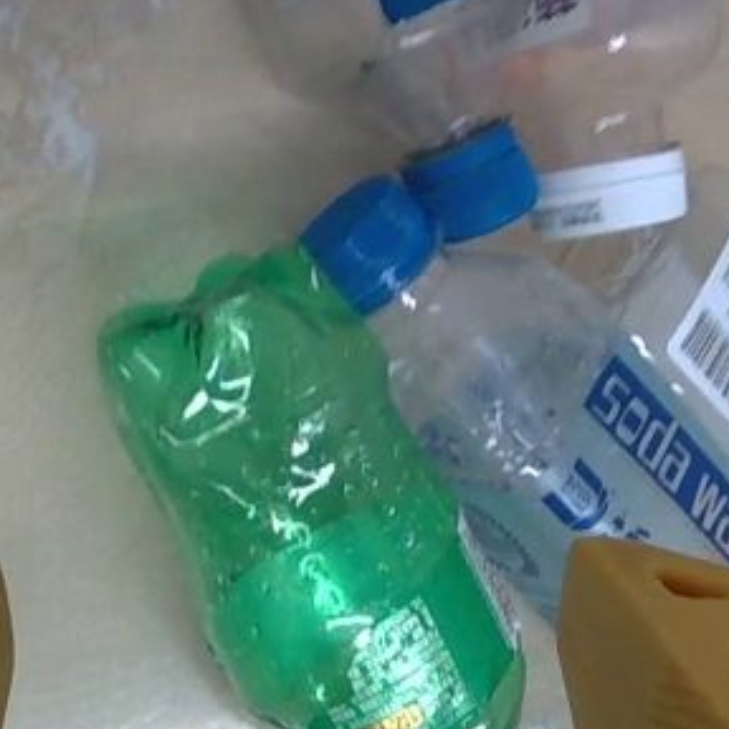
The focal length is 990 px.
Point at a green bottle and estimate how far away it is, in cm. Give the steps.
Location: (305, 568)
Opposite edges: (207, 627), (460, 511)
Apparent size = sqrt((460 - 207)^2 + (627 - 511)^2) = 278 px
Physical size: about 5.7 cm
Distance = focal length * physical size / apparent size = 990 * 5.7 / 278 = 20.3 cm
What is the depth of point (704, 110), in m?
0.32
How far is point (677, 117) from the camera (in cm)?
31.7
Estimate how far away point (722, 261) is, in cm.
26.0
